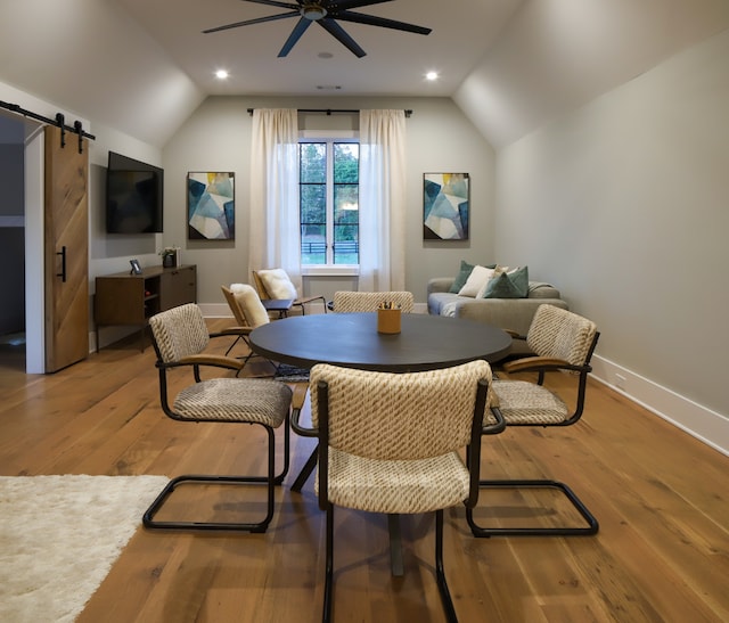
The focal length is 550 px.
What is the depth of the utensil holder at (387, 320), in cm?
231.8
